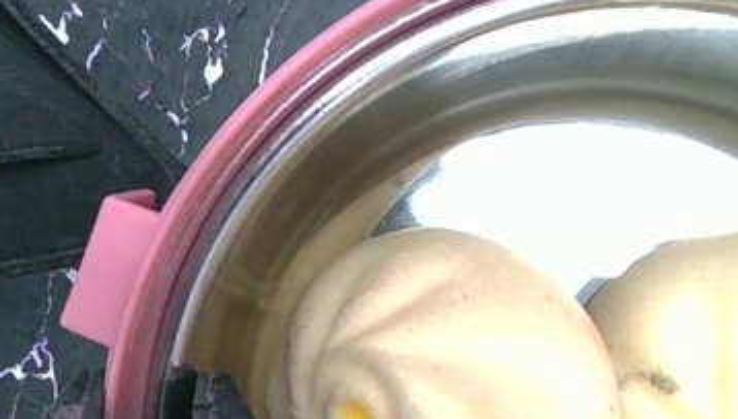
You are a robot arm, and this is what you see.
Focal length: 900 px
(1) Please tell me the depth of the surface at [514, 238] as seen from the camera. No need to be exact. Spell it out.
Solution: sixteen centimetres
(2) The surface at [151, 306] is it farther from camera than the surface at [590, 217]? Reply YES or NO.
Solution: NO
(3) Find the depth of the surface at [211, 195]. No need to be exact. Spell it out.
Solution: twelve centimetres
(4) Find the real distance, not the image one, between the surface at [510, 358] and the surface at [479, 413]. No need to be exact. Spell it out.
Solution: one centimetre
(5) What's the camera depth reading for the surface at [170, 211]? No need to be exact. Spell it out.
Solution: twelve centimetres
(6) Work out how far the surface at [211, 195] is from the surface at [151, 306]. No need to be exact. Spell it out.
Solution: two centimetres
